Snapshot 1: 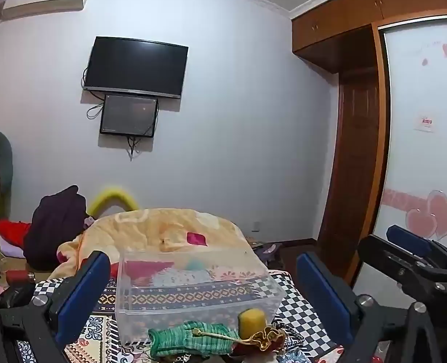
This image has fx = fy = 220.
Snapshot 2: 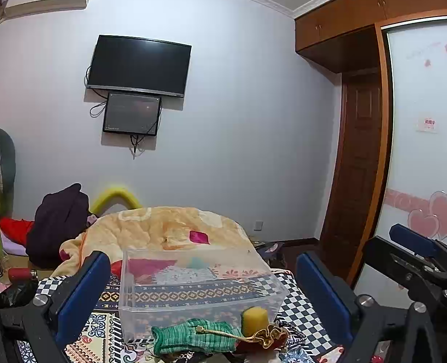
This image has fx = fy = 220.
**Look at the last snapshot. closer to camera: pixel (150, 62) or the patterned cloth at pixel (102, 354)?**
The patterned cloth at pixel (102, 354) is closer.

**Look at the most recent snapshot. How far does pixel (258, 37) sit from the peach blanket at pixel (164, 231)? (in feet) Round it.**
That's roughly 6 ft.

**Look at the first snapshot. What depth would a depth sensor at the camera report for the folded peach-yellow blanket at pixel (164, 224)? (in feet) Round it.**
It's roughly 3 ft from the lens.

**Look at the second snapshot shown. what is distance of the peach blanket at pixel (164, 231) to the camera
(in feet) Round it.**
It's about 3 ft away.

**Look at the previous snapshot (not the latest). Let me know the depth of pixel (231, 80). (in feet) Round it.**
Looks like 6 ft.

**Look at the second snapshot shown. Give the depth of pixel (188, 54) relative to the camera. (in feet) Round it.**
5 ft or so.

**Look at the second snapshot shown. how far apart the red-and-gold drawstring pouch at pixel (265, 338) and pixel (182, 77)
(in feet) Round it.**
I'd say 5 ft.

